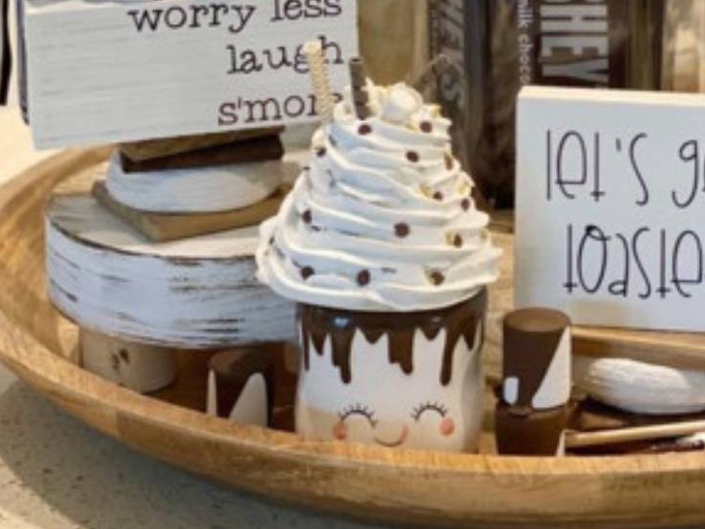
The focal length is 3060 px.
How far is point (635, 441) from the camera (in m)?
1.050
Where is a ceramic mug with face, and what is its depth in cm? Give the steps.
Location: (393, 376)
Endpoints: (298, 378), (482, 376)
Apparent size = sqrt((482 - 298)^2 + (378 - 376)^2) = 184 px
Real size: about 6.2 cm
Distance = focal length * real size / apparent size = 3060 * 6.2 / 184 = 103.1 cm
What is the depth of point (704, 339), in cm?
107.1
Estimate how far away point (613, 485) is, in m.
1.012
